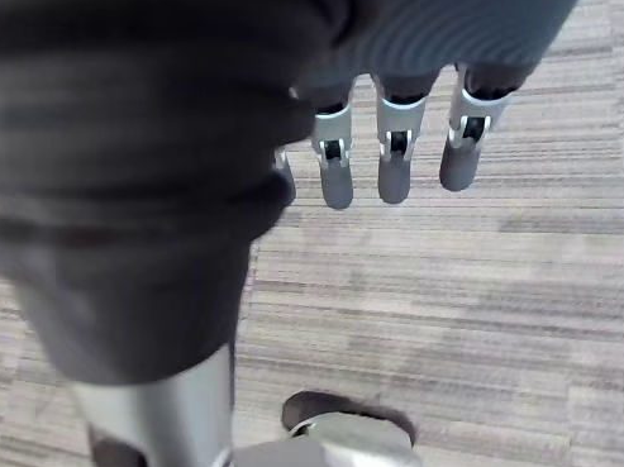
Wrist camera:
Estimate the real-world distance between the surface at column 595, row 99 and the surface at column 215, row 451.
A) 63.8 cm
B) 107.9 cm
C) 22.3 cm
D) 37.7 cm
A

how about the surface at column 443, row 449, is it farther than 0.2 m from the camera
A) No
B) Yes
B

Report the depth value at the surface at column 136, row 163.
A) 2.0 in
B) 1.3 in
A

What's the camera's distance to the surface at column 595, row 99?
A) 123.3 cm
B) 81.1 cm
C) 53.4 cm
C

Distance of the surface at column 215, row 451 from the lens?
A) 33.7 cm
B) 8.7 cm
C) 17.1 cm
B

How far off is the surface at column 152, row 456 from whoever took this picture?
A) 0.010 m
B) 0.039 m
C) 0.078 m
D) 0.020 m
C

